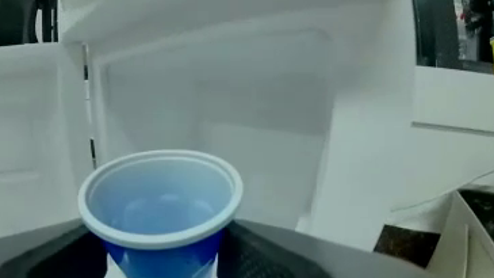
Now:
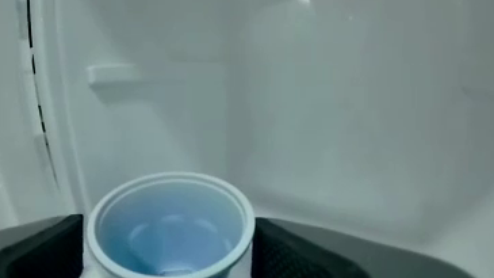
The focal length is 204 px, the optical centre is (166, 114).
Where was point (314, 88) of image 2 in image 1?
[237, 169]
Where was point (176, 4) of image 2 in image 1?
[168, 125]
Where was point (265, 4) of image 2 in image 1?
[217, 121]
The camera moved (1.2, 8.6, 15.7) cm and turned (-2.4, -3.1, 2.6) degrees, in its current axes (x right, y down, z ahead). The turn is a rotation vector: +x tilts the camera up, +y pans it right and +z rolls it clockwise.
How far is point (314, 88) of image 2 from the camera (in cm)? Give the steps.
Same point in image 1: (237, 169)
Lens distortion: too large to triangulate
Depth by eye ≈ 14.1 cm
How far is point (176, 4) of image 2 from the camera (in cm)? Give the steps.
Same point in image 1: (168, 125)
Lens distortion: too large to triangulate
Depth by eye ≈ 14.5 cm
